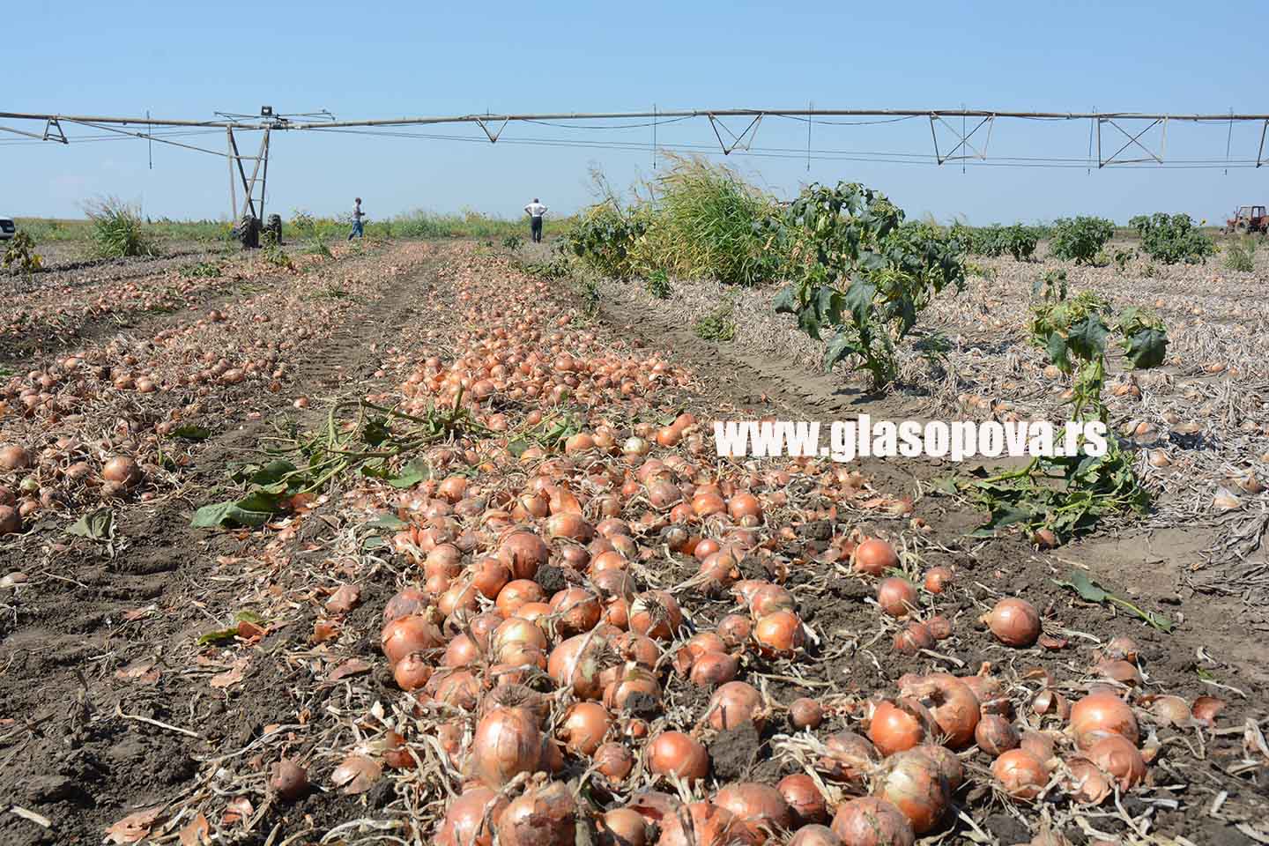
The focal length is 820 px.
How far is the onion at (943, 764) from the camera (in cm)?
177.4
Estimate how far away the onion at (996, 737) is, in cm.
191.3
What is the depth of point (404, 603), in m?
2.44
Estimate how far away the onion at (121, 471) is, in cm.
421.9
